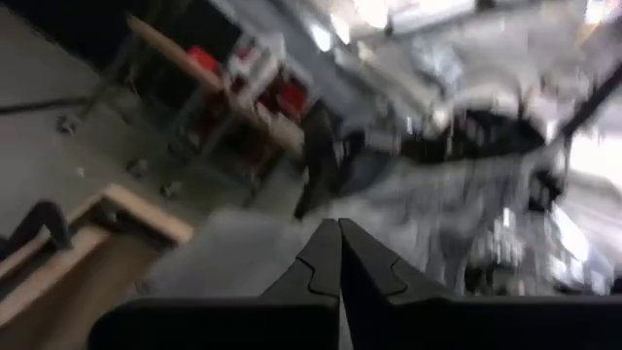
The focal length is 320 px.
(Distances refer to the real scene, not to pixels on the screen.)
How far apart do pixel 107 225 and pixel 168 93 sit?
10.686ft

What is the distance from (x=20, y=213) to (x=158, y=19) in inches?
127.16

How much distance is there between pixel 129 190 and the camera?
87.16 inches

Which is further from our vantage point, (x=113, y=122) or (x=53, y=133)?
(x=113, y=122)

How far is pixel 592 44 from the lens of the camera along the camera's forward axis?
233.7 cm

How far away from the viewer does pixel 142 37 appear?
2.22 m

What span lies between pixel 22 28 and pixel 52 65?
0.74 meters

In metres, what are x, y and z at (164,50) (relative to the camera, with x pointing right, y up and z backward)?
(-1.073, 0.924, -2.259)

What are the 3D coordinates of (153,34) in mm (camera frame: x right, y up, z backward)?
(-1140, 1021, -2222)

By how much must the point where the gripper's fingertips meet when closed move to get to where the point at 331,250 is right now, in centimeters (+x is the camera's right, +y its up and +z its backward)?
(-0.5, 0.1, 3.1)

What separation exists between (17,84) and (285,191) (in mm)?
2490

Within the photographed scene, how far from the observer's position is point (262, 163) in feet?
11.99

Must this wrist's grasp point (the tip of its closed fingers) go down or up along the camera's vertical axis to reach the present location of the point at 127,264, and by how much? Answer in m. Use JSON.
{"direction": "down", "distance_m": 0.134}

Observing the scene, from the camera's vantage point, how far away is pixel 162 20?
3845 mm

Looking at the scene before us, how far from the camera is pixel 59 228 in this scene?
1.533ft

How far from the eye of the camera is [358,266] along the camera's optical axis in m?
0.08

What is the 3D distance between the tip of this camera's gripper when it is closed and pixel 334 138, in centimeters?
62.9

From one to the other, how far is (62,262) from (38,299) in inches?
2.94

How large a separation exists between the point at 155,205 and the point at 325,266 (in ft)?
8.16

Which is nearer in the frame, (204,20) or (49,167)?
(49,167)

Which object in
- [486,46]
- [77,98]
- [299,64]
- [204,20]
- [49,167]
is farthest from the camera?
[299,64]

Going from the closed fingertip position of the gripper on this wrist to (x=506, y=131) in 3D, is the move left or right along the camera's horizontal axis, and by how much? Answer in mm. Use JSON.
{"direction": "right", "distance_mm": 267}

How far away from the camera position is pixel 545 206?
1.472 feet

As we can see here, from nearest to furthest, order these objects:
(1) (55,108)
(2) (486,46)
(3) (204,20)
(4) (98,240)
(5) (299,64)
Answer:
(4) (98,240)
(1) (55,108)
(2) (486,46)
(3) (204,20)
(5) (299,64)

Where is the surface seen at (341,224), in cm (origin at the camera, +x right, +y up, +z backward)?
(0.9, -1.5, -10.1)

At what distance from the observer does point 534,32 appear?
2653mm

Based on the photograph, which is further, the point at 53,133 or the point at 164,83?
the point at 164,83
